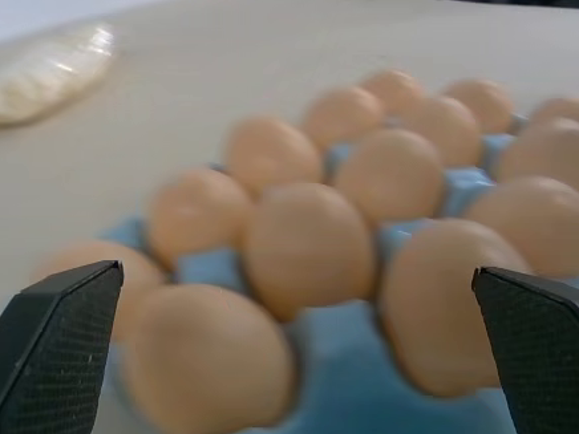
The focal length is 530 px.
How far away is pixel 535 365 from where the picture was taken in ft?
0.269

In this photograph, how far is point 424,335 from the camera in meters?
0.134

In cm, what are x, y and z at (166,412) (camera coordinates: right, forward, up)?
(-2.9, 11.9, -4.6)

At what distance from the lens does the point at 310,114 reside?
254mm

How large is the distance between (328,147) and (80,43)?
0.309m

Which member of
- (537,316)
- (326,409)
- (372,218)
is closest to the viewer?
(537,316)

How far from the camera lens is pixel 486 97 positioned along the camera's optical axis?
10.28 inches

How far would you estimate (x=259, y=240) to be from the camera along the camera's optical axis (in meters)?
0.160

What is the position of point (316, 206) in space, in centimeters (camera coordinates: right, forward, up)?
(0.8, 16.0, 0.3)

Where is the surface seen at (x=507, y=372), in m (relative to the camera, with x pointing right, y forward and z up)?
(0.038, 0.091, -0.027)

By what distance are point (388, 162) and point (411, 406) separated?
0.301ft

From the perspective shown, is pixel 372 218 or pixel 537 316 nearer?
pixel 537 316

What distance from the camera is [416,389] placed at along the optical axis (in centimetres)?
13.4

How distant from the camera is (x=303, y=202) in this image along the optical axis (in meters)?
0.160

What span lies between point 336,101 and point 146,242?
0.119m

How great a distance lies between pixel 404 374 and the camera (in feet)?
0.447

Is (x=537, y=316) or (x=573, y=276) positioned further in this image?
(x=573, y=276)

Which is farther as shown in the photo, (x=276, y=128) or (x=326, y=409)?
(x=276, y=128)

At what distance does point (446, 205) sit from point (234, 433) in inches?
4.56

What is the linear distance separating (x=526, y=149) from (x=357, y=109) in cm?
7.5

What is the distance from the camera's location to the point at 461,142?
22.6 centimetres

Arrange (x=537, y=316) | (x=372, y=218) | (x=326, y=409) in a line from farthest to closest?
(x=372, y=218), (x=326, y=409), (x=537, y=316)

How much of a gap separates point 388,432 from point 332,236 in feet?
0.186
